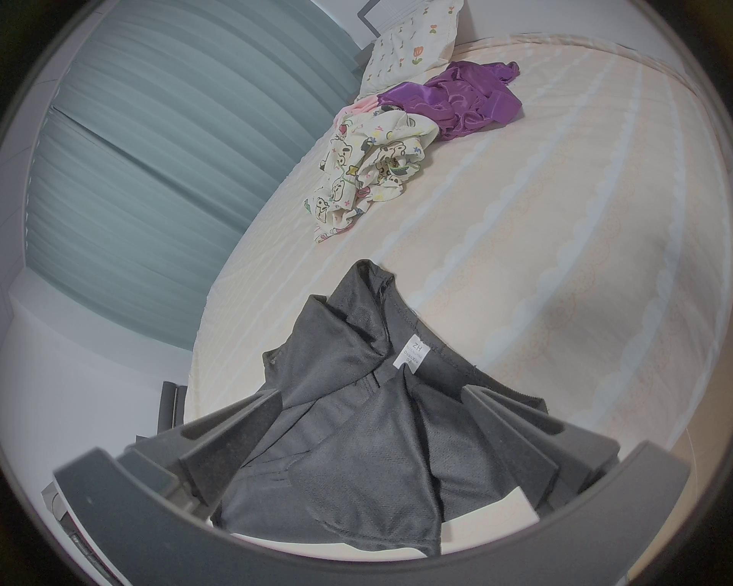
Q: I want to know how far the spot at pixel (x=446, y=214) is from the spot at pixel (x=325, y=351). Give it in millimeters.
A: ~190 millimeters
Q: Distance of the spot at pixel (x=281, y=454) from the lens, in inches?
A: ~7.2 inches
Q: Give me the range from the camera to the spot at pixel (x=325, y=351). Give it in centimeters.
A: ~19.6 centimeters
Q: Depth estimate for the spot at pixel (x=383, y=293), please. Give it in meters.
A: ~0.198 meters
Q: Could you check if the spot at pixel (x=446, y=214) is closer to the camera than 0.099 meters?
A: nope
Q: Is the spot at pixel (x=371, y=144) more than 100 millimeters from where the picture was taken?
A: yep
